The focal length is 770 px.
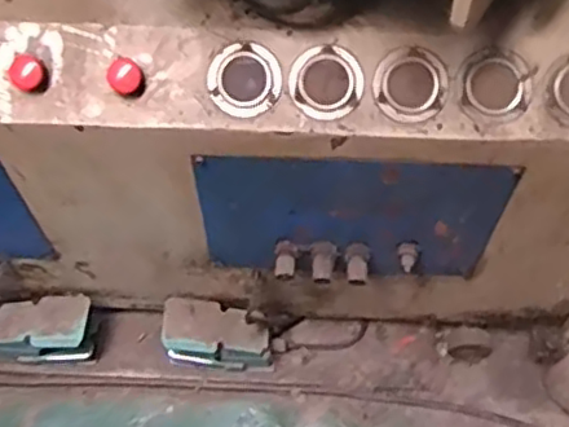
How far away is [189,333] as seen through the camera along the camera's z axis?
1407 millimetres

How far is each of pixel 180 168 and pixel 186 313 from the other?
47.0cm

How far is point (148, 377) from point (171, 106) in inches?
28.28

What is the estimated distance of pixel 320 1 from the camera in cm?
93.8

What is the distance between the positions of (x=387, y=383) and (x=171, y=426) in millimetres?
419

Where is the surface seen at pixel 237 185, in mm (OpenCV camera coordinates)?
(-65, -38, 1060)

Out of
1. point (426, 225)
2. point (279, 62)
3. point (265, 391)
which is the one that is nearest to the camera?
point (279, 62)

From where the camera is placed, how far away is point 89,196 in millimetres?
1104

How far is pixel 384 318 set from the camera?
1.51m

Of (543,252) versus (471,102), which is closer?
(471,102)

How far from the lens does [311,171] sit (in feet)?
3.35

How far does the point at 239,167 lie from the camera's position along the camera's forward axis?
1012mm

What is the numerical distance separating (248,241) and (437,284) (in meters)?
0.35

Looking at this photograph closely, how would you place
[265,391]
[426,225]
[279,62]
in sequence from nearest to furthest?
[279,62]
[426,225]
[265,391]

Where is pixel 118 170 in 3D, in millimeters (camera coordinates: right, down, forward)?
(-222, -58, 1022)

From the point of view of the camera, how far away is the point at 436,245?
1181 mm

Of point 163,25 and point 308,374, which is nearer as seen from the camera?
point 163,25

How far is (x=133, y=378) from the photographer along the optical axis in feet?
4.87

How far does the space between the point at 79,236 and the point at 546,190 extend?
28.31 inches

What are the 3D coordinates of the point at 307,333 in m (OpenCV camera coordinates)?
(0.044, 0.234, 1.504)

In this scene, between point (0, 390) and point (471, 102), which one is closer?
point (471, 102)

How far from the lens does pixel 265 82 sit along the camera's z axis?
92.7cm

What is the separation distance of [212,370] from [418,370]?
39.9cm
